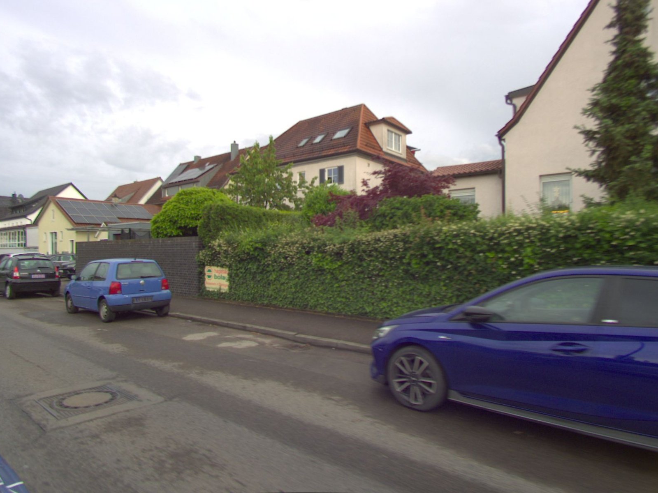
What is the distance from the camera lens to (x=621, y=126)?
7.29m

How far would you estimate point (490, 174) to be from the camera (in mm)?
15661

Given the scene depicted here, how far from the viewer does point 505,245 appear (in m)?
7.08

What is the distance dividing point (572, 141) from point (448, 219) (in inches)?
292

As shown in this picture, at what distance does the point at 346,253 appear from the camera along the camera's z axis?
9.09m

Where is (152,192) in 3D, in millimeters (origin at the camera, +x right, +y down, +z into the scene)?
(-24609, -7360, 55980)

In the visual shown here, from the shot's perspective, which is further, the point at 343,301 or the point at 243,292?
the point at 243,292

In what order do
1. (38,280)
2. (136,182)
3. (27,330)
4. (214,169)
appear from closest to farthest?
(27,330) → (38,280) → (214,169) → (136,182)

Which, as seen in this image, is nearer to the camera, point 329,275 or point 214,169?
point 329,275

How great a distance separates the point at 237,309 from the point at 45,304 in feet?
23.8

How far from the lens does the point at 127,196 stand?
56.0m

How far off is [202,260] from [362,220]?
517 cm

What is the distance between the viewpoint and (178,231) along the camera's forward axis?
15649mm

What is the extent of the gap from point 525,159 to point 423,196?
22.0 ft

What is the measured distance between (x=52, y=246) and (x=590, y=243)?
140 feet

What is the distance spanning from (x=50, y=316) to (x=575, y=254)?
12009mm

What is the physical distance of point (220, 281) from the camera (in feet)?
39.6

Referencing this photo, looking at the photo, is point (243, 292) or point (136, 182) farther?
point (136, 182)

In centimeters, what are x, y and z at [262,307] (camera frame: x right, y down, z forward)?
(-178, 158, 1078)

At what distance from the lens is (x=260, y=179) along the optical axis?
21.5m

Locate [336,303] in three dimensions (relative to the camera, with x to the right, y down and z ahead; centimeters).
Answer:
(16, 126, 936)

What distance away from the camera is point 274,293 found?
34.7ft

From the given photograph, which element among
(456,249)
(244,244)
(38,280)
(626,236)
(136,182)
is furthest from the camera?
(136,182)
